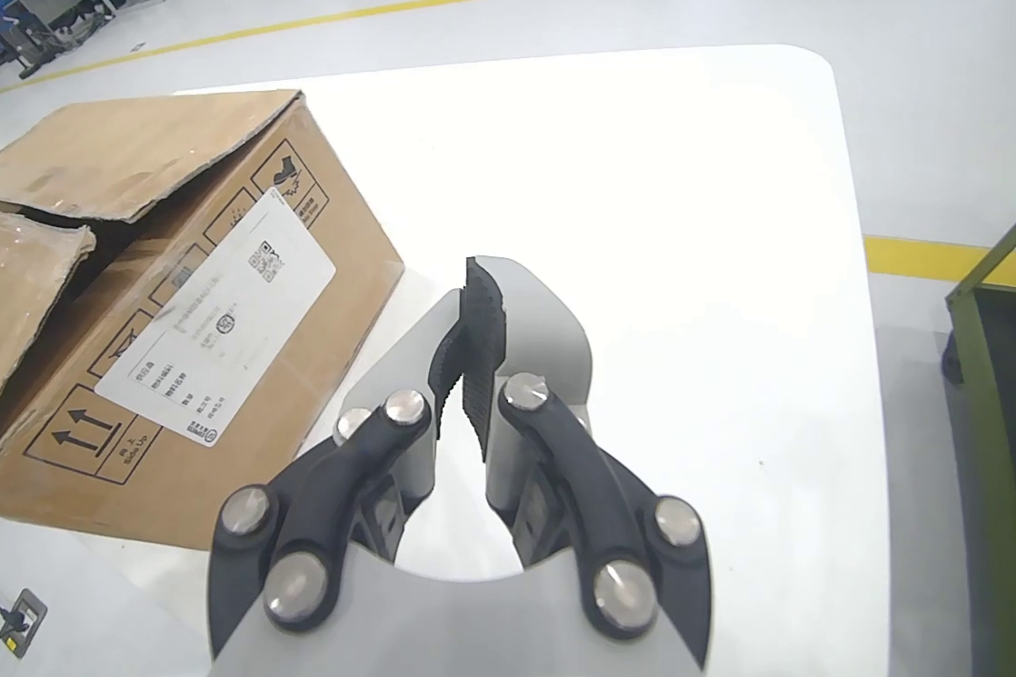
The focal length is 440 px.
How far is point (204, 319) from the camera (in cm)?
21.4
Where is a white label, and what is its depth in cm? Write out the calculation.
Location: (220, 340)
Edge pixels: (150, 420), (306, 229)
Size in pixels = sqrt((306 - 150)**2 + (420 - 229)**2) = 247 px
Actual size ~ 12.5 cm
Distance = focal length * actual size / size in pixels = 440 * 12.5 / 247 = 22.3 cm
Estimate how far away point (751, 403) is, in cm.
24.1
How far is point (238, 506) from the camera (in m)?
0.070
